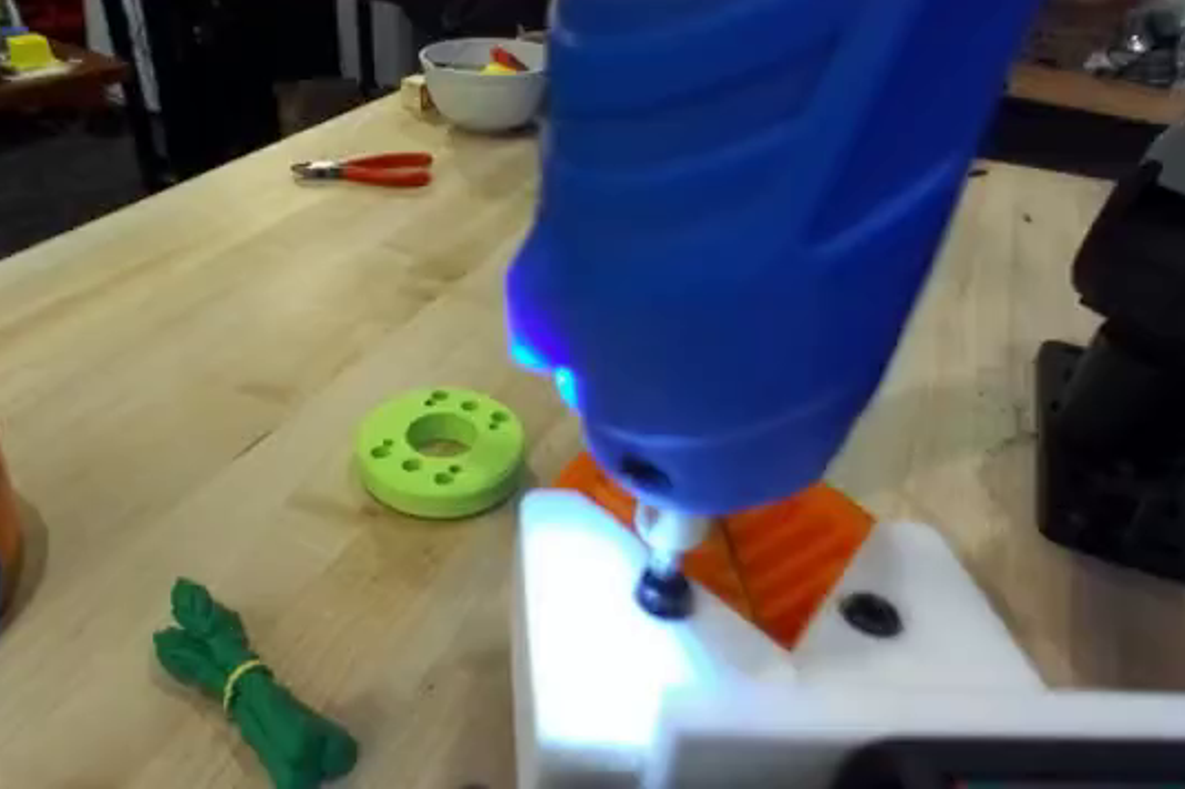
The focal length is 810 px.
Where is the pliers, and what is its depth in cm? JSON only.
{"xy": [362, 171], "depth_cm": 75.6}
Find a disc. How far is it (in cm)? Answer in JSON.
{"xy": [441, 453], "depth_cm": 43.8}
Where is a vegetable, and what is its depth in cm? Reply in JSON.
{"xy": [253, 683], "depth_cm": 29.7}
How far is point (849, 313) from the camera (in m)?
0.082
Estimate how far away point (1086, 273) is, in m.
0.380
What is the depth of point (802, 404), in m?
0.088
